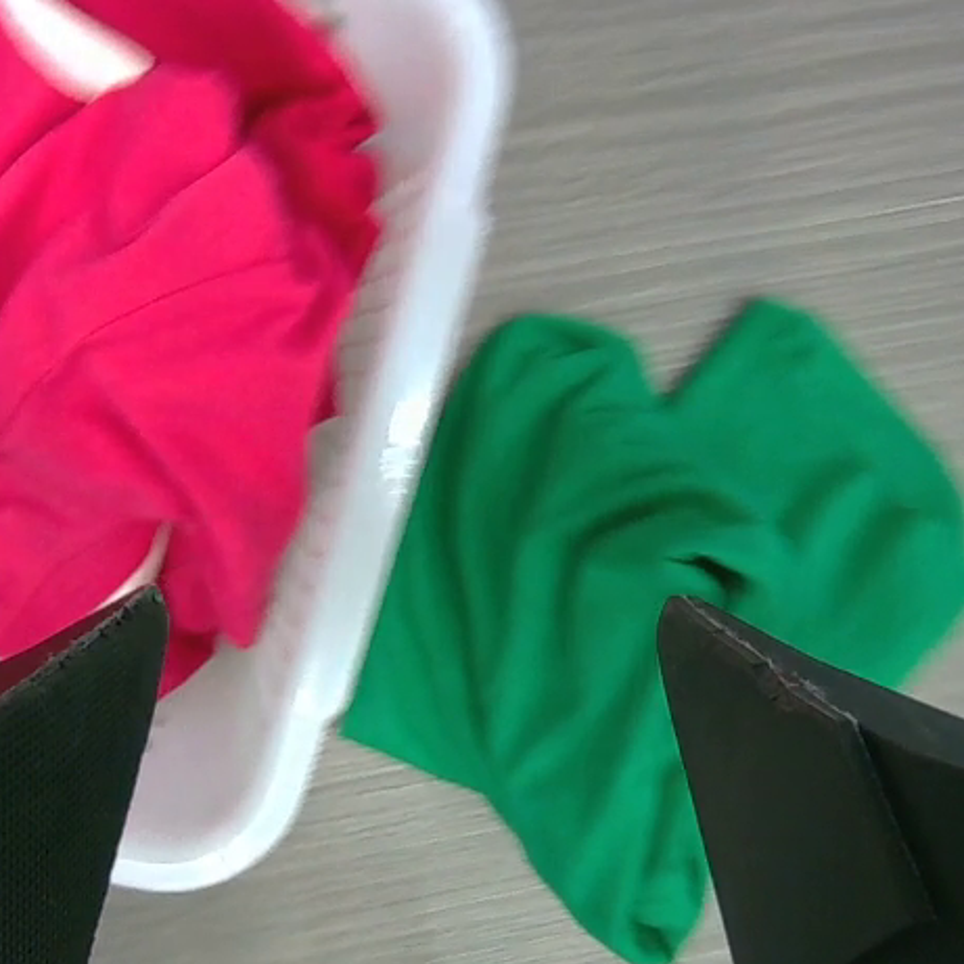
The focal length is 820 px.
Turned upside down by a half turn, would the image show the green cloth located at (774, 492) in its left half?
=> Yes.
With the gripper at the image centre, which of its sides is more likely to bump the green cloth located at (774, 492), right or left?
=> Right.
